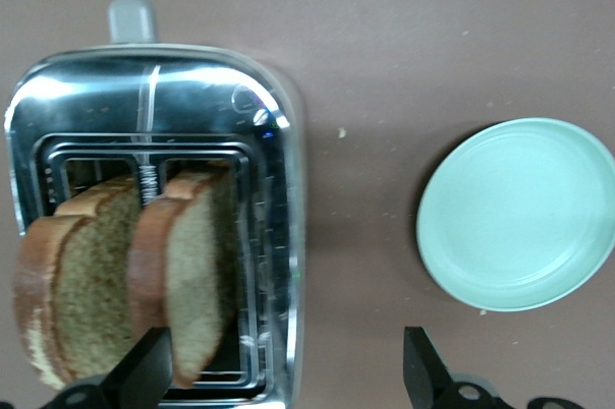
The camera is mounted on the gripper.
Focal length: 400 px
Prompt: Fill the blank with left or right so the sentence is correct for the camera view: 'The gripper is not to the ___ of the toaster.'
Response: left

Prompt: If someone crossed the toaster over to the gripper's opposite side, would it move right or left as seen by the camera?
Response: right

